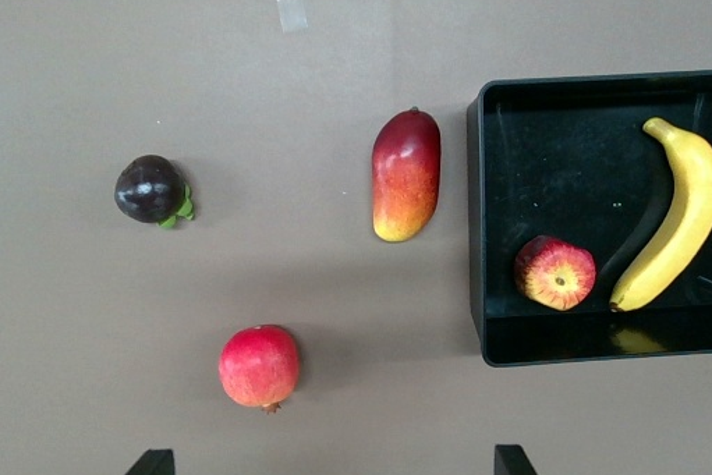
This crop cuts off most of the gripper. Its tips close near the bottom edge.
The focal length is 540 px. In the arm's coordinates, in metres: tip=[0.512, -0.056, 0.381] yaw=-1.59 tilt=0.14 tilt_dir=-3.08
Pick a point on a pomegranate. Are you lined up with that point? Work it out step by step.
Pomegranate: at (258, 360)
Where the gripper would land: (357, 232)
Offset right in the image ≈ -0.095 m
Offset up in the image ≈ -0.108 m
Image right, in the arm's axes = (cos(yaw), sin(yaw)) = (cos(-1.59), sin(-1.59)) = (-0.019, -1.000)
Image up, in the arm's axes = (-sin(yaw), cos(yaw)) = (1.000, -0.019)
Move = offset right × image right + offset up × image up = -0.095 × (-0.019, -1.000) + (-0.108) × (1.000, -0.019) = (-0.106, 0.097) m
Goal = tip + move = (0.512, -0.056) + (-0.106, 0.097) = (0.406, 0.041) m
Distance to move = √((-0.106)² + 0.097²) = 0.144 m
Lined up (within 0.02 m)? 0.144 ≥ 0.02, so no
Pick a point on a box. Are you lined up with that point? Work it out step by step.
Box: at (565, 165)
Where the gripper would land: (357, 232)
Offset right in the image ≈ 0.207 m
Offset up in the image ≈ 0.063 m
Image right, in the arm's axes = (cos(yaw), sin(yaw)) = (cos(-1.59), sin(-1.59)) = (-0.019, -1.000)
Image up, in the arm's axes = (-sin(yaw), cos(yaw)) = (1.000, -0.019)
Move = offset right × image right + offset up × image up = 0.207 × (-0.019, -1.000) + 0.063 × (1.000, -0.019) = (0.059, -0.208) m
Goal = tip + move = (0.512, -0.056) + (0.059, -0.208) = (0.571, -0.264) m
Distance to move = √(0.059² + (-0.208)²) = 0.216 m
Lined up (within 0.02 m)? 0.216 ≥ 0.02, so no
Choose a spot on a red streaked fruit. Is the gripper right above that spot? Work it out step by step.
Red streaked fruit: at (555, 270)
Where the gripper would land: (357, 232)
Offset right in the image ≈ 0.180 m
Offset up in the image ≈ -0.029 m
Image right, in the arm's axes = (cos(yaw), sin(yaw)) = (cos(-1.59), sin(-1.59)) = (-0.019, -1.000)
Image up, in the arm's axes = (-sin(yaw), cos(yaw)) = (1.000, -0.019)
Move = offset right × image right + offset up × image up = 0.180 × (-0.019, -1.000) + (-0.029) × (1.000, -0.019) = (-0.032, -0.179) m
Goal = tip + move = (0.512, -0.056) + (-0.032, -0.179) = (0.480, -0.235) m
Distance to move = √((-0.032)² + (-0.179)²) = 0.182 m
Lined up (within 0.02 m)? 0.182 ≥ 0.02, so no
